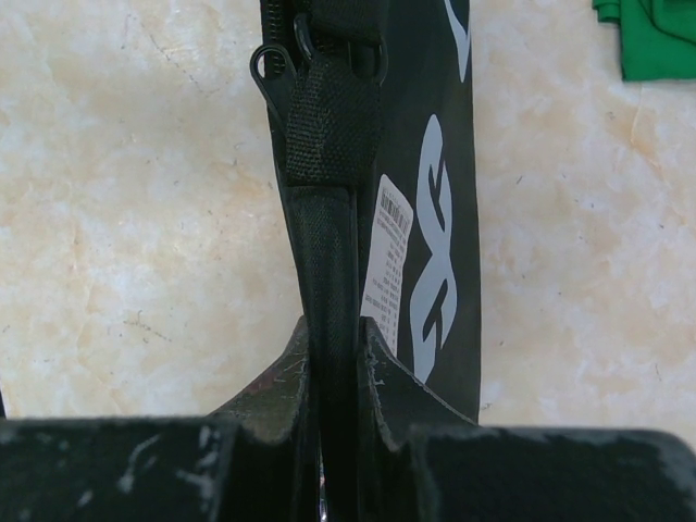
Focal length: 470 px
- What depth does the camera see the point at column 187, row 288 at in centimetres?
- 30.7cm
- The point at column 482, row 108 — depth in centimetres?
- 32.3cm
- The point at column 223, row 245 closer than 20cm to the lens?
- no
